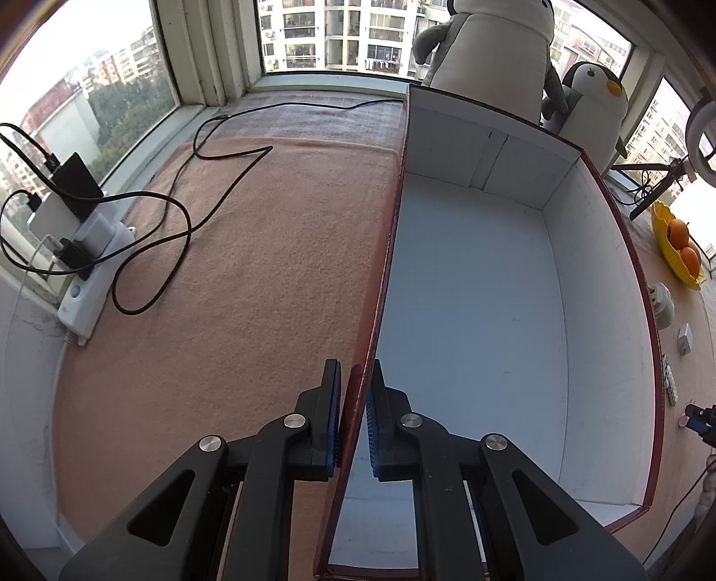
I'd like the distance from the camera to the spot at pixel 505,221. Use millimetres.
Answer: ~238 millimetres
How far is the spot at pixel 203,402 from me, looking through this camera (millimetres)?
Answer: ~161 millimetres
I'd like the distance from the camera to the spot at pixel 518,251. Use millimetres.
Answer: ~223 millimetres
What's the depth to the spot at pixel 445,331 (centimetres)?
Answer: ~18.7 centimetres
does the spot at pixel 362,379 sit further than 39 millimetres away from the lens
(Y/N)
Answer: Y
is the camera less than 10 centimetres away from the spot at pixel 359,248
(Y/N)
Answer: N
